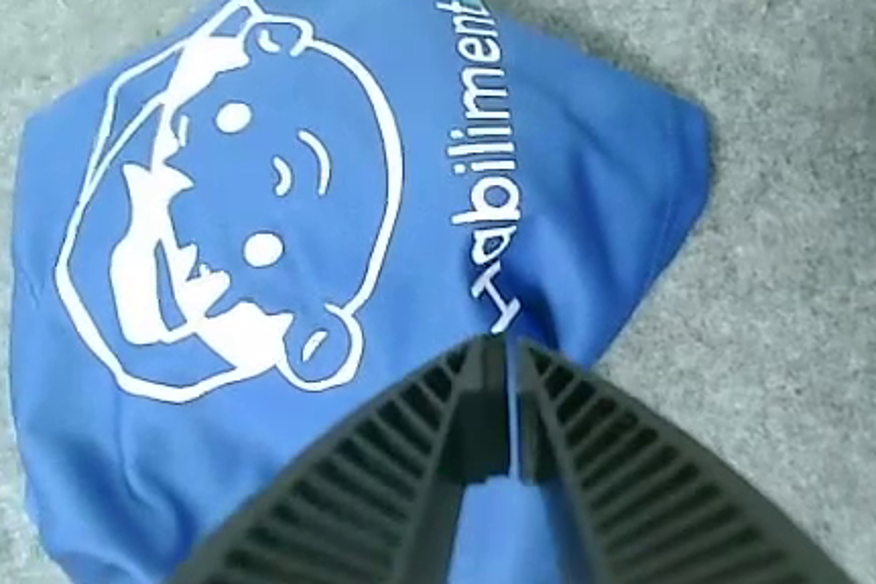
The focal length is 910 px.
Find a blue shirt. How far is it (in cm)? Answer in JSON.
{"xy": [322, 263], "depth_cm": 27.6}
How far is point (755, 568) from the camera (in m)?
0.09
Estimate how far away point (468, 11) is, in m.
0.31
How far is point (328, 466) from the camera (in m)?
0.10
